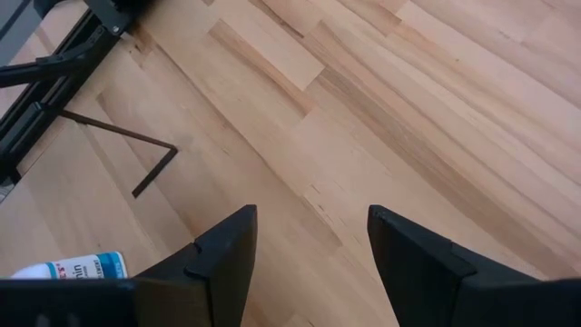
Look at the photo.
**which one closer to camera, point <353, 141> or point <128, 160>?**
point <353, 141>

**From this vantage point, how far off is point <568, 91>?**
28.4 centimeters

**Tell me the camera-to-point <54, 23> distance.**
53.9 centimeters

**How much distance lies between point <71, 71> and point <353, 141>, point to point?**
45.5 centimeters

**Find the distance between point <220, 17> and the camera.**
42.6 centimeters

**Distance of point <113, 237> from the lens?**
24.1 centimeters

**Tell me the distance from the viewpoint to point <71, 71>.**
46.4 centimeters

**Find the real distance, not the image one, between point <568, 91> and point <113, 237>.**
43.9 centimeters

